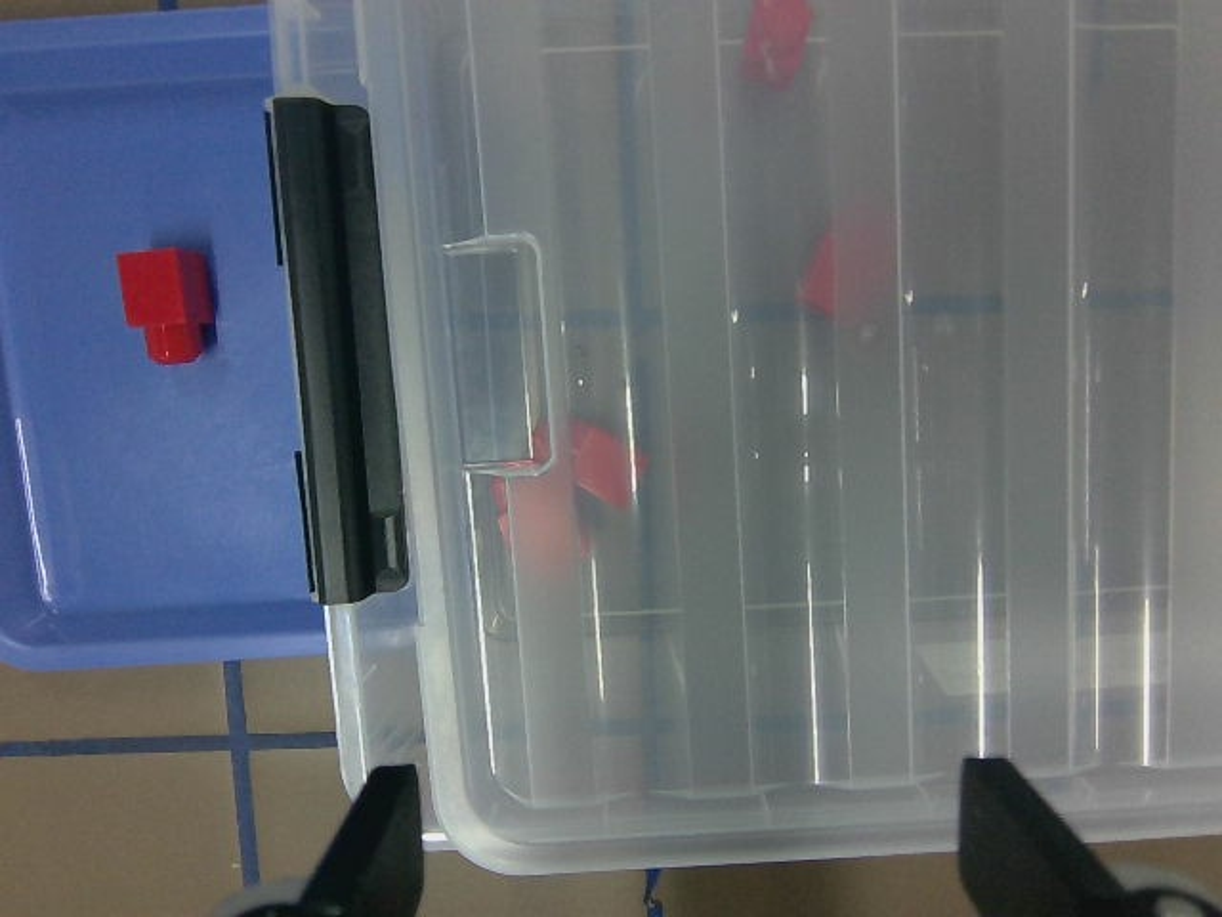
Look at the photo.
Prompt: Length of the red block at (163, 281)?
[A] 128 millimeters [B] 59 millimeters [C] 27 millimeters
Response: B

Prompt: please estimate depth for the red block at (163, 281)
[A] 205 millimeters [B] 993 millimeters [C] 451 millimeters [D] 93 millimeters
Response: C

